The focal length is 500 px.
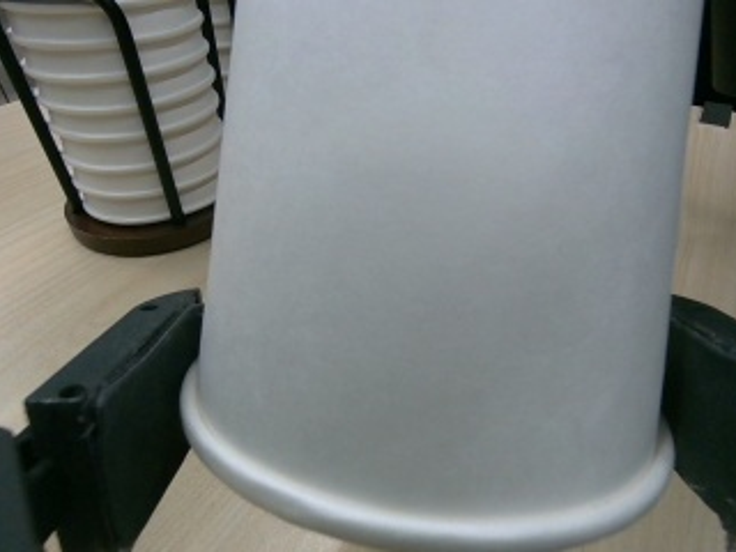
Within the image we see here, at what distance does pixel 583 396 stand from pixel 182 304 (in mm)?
64

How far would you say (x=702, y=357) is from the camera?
0.241 feet

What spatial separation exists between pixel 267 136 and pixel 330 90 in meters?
0.01

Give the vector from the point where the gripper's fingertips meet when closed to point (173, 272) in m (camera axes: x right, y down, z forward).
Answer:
(-0.112, -0.009, 0.148)

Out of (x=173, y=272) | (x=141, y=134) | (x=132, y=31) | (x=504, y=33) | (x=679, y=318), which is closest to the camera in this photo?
(x=504, y=33)

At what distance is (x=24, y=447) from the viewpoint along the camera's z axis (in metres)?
0.06

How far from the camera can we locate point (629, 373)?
0.212 feet

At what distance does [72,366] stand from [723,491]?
0.09 meters

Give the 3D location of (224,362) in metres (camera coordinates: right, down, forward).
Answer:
(-0.020, 0.012, 0.070)

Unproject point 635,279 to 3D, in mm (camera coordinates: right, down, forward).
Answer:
(34, 0, 63)

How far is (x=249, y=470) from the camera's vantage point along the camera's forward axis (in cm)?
6.6

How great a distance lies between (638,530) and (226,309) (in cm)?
15.5

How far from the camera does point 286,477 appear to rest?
0.06 m

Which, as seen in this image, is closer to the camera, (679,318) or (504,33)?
(504,33)

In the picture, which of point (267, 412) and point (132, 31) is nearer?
point (267, 412)

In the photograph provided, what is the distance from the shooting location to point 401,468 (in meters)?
0.06

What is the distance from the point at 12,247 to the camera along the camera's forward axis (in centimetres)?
28.3

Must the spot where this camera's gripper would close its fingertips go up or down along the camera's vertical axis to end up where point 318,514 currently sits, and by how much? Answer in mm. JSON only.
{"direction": "down", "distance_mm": 21}

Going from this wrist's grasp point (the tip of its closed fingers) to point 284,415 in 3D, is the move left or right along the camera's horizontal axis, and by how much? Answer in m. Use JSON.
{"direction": "left", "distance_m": 0.022}

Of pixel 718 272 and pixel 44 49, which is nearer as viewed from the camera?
pixel 44 49

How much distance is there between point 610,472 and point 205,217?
0.825 feet

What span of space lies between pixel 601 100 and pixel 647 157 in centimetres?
1.1

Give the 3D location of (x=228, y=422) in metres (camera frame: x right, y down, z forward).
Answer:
(-0.019, 0.020, 0.069)

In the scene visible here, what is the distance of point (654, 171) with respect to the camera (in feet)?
0.20

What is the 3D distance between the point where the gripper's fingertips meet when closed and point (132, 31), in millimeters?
189

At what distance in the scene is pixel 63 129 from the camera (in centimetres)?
24.5

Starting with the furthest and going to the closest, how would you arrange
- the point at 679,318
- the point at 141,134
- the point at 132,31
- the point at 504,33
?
1. the point at 141,134
2. the point at 132,31
3. the point at 679,318
4. the point at 504,33
